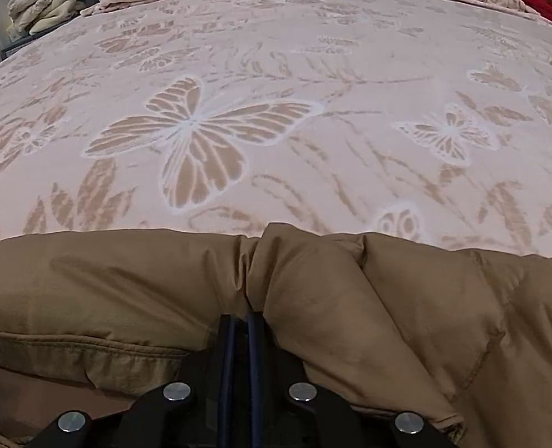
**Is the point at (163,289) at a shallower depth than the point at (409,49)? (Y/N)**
Y

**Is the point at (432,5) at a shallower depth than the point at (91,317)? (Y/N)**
N

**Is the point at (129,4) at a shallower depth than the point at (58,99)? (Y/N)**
N

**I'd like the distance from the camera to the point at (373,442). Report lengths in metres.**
0.06

